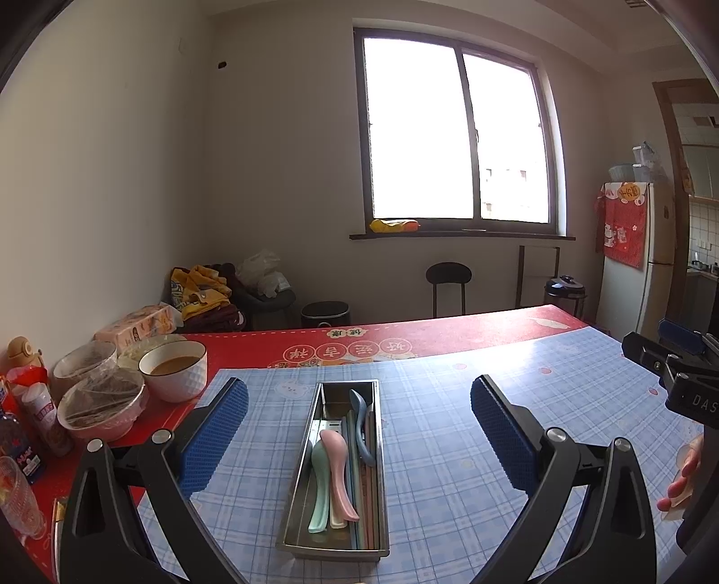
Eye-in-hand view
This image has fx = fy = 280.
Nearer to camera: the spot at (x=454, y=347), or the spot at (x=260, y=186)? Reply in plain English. The nearer to the camera, of the spot at (x=454, y=347) and the spot at (x=260, y=186), is the spot at (x=454, y=347).
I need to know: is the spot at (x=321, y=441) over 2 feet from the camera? no
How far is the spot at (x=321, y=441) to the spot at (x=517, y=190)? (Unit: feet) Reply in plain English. Straight-line distance, the spot at (x=321, y=441) to the spot at (x=517, y=190): 6.2 feet.
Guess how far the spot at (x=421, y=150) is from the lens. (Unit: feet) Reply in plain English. The range from the camera to the spot at (x=421, y=150) is 4.7 feet.
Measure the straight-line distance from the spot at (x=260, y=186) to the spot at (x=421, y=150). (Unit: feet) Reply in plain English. The vector from the spot at (x=260, y=186) to the spot at (x=421, y=150) has a length of 3.0 feet.
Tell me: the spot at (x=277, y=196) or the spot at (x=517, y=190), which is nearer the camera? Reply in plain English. The spot at (x=277, y=196) and the spot at (x=517, y=190) differ in depth, and the closer of them is the spot at (x=277, y=196).
